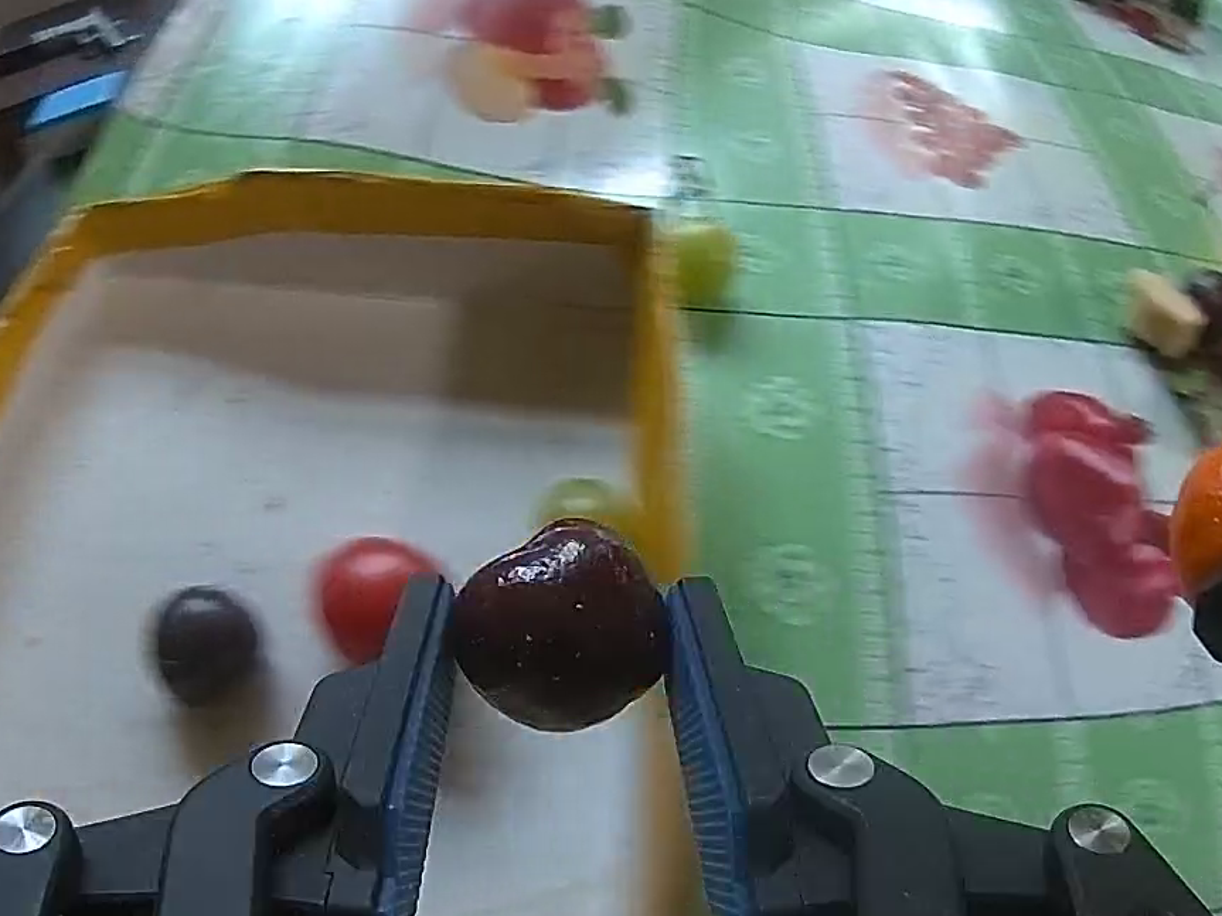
- Splitting the image with a vertical line between the small dark fruit seen at [562, 626] and the cherry tomato seen at [357, 582], is the small dark fruit seen at [562, 626] in the right or left part?
- Right.
- Suppose the cherry tomato seen at [357, 582] gets flicked horizontally so it crosses the whole picture before leaving. Does it go right or left?
- Right.
- Someone says the small dark fruit seen at [562, 626] is farther from the camera than the cherry tomato seen at [357, 582]. Are they right?
- No.
- If the lens is focused on the cherry tomato seen at [357, 582], should I tell the photographer to turn the focus farther or nearer to sharpen the small dark fruit seen at [562, 626]?
- Nearer.
